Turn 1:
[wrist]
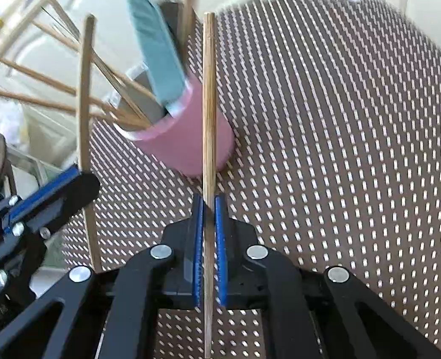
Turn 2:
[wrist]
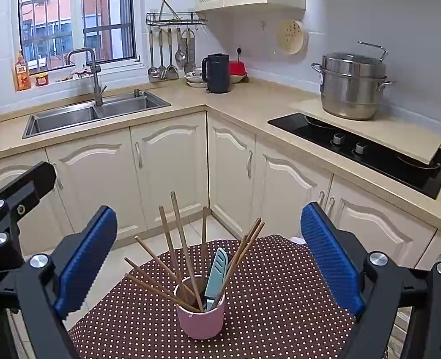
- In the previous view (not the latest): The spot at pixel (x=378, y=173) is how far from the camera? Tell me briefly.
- Roughly 246 millimeters from the viewpoint.
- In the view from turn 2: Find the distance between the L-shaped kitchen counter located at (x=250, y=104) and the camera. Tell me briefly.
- That's 1352 millimeters.
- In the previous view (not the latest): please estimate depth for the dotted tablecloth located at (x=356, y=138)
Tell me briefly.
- Close to 267 millimeters.
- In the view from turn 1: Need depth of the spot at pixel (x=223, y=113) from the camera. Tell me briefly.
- Close to 341 millimeters.
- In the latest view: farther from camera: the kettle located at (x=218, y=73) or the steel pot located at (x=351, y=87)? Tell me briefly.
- The kettle.
